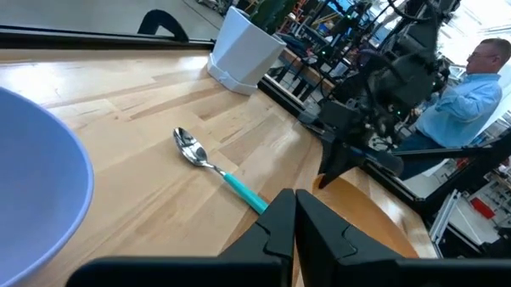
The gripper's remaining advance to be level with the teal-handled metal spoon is 23.4 centimeters.
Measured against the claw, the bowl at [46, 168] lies left.
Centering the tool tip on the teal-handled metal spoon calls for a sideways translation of 11.7 centimeters to the left.
